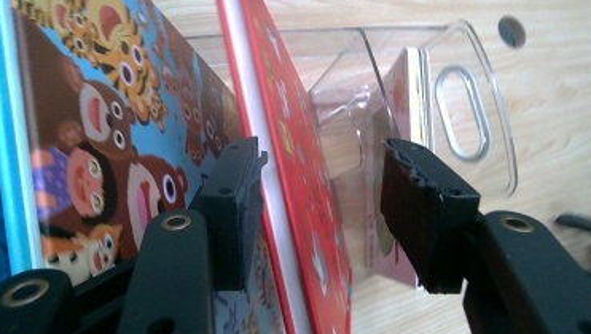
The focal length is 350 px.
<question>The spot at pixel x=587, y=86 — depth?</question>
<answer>51.3 cm</answer>
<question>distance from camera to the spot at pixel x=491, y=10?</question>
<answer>48.5 cm</answer>
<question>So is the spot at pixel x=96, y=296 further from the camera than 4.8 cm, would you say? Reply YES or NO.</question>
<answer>YES</answer>
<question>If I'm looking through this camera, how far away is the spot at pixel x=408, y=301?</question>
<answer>36.7 cm</answer>
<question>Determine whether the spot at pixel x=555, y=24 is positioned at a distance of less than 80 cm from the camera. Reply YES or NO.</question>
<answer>YES</answer>
